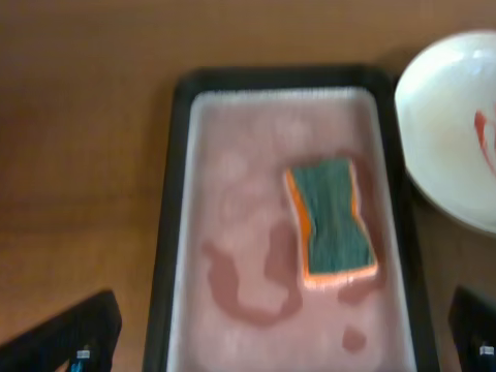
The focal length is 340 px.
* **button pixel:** not in the image
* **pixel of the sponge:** [333, 219]
